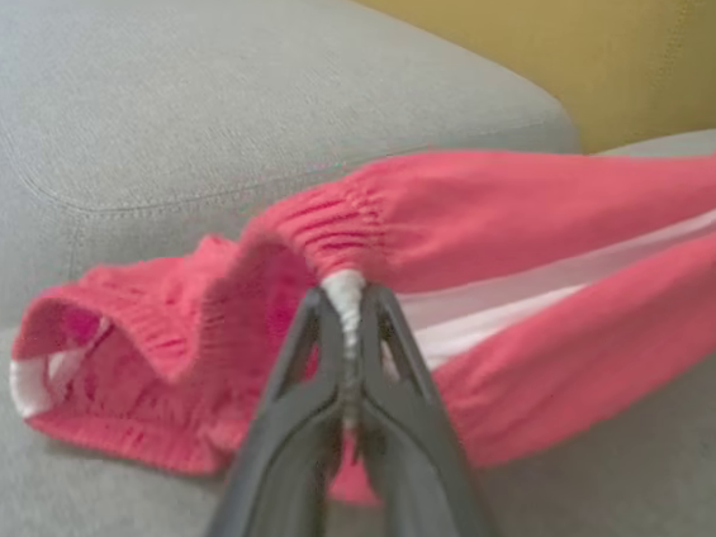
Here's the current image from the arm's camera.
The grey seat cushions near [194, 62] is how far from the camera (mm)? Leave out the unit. 558
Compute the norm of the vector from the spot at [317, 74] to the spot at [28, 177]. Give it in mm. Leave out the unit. 264
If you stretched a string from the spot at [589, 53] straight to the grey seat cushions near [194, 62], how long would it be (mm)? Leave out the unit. 426
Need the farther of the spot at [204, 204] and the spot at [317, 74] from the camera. spot at [317, 74]
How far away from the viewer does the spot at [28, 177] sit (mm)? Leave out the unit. 440
